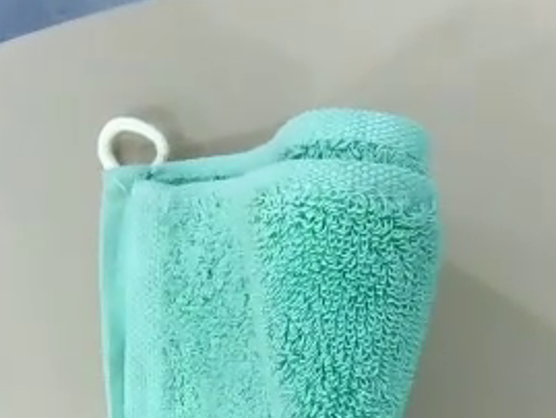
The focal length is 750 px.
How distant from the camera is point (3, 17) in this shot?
1.372 metres

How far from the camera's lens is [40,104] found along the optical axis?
30.6cm

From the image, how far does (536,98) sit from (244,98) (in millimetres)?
104

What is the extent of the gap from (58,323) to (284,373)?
0.182 metres

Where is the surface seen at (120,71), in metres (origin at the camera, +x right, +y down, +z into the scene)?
(-0.063, -0.056, 0.295)

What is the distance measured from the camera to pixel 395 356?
13.7 centimetres

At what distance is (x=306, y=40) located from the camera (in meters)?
0.272

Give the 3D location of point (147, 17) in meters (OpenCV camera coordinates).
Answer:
(-0.052, -0.078, 0.294)

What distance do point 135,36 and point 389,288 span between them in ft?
0.638

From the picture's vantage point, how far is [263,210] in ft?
0.481

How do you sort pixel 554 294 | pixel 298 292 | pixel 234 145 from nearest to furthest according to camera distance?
pixel 298 292, pixel 554 294, pixel 234 145

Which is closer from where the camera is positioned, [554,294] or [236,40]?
[554,294]

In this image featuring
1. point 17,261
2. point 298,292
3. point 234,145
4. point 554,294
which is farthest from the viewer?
point 17,261

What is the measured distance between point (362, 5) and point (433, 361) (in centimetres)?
12.9

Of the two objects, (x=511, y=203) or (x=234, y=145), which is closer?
(x=511, y=203)

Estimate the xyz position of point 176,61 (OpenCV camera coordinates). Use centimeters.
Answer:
(-3.9, -5.8, 28.8)

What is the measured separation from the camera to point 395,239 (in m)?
0.139

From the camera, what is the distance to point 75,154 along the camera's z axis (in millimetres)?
299

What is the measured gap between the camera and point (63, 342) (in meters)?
0.294

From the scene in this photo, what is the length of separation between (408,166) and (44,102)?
0.670 ft

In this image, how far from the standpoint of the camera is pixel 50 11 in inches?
52.45

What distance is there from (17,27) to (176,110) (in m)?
1.205
